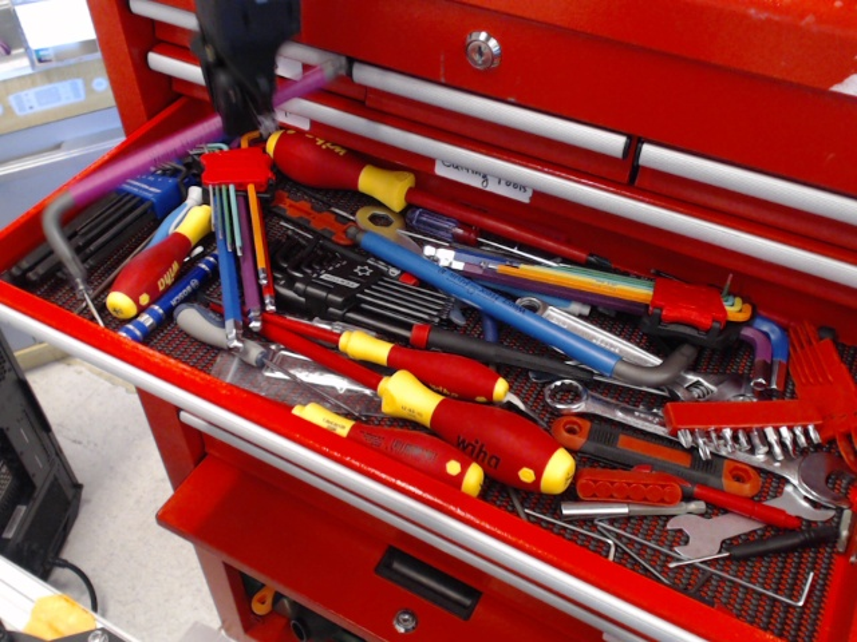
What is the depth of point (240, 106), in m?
0.443
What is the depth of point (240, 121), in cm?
46.4
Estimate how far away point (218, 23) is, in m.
0.409
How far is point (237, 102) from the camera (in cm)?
44.0
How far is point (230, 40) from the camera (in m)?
0.420
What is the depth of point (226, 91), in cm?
43.4
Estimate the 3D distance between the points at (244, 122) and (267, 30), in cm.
5.9
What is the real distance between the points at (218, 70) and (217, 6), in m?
0.067
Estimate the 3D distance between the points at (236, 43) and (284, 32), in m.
0.027
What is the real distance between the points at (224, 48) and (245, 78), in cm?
2.0
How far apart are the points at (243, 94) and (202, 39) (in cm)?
4.6
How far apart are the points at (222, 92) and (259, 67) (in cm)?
2.7
